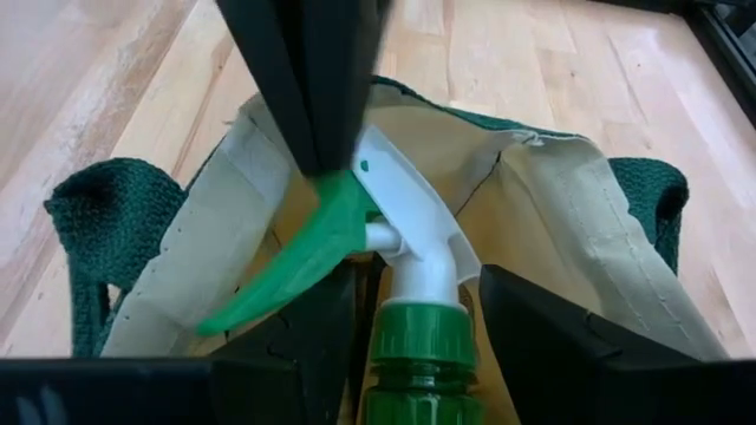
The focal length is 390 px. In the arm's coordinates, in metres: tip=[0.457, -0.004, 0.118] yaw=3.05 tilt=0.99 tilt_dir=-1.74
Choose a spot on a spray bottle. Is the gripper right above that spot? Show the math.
Spray bottle: pixel (412, 308)
Where the gripper would land: (416, 281)
Gap right in the picture ≈ -0.001 m
Gap up in the picture ≈ -0.008 m
Picture right, in the arm's axes = (cos(yaw), sin(yaw)) = (cos(3.05), sin(3.05)) = (-0.996, 0.091)
Picture up, in the arm's axes = (-sin(yaw), cos(yaw)) = (-0.091, -0.996)
Move = gap right × picture right + gap up × picture up = -0.001 × (-0.996, 0.091) + (-0.008) × (-0.091, -0.996) = (0.002, 0.008) m
Target = tip + move = (0.457, -0.004) + (0.002, 0.008) = (0.459, 0.004) m
Distance to move = √(0.002² + 0.008²) = 0.008 m
Lined up (within 0.02 m)? 0.008 < 0.02, so yes
